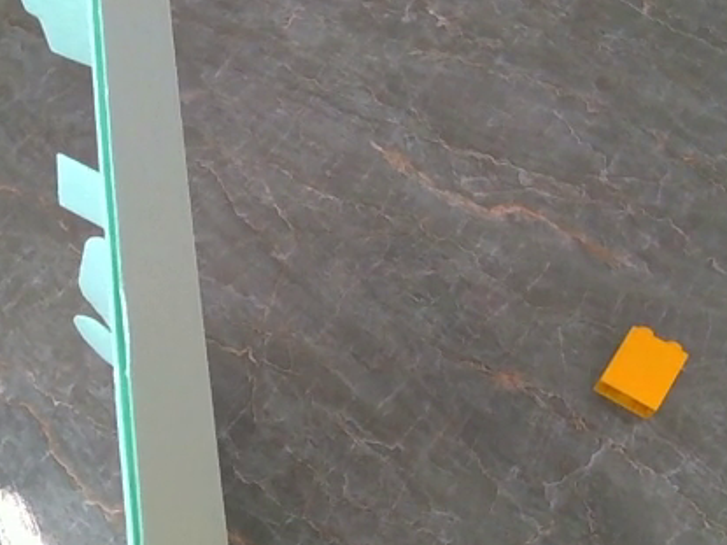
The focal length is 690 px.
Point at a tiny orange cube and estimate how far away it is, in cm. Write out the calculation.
Location: (649, 361)
Edges: (623, 405), (660, 339)
Span in pixels = √((660 − 623)² + (405 − 339)²) = 76 px
Actual span ≈ 4.2 cm
Distance from the camera = focal length × actual span / span in pixels = 690 × 4.2 / 76 = 38.1 cm
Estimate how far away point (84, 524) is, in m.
0.389
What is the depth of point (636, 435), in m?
0.367
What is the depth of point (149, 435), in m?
0.072
